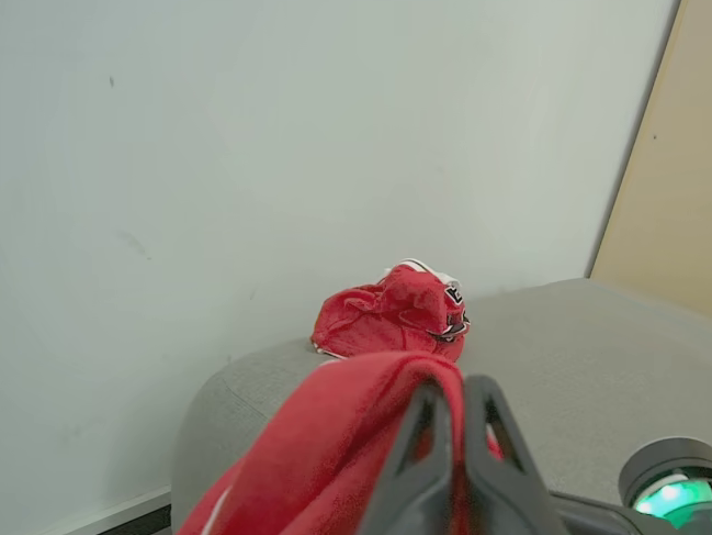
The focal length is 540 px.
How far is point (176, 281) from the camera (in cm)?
64.5
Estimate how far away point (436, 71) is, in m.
0.865
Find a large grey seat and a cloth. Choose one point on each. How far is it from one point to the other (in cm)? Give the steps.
Large grey seat: at (621, 371), depth ≈ 72.6 cm
Cloth: at (402, 313), depth ≈ 59.4 cm
Difference across the image ≈ 29.7 cm
Depth difference = 72.6 - 59.4 = 13.2 cm
Distance = sqrt(difference across the image^2 + depth difference^2) = sqrt(29.7^2 + 13.2^2) = 32.5 cm
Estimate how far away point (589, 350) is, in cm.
76.5
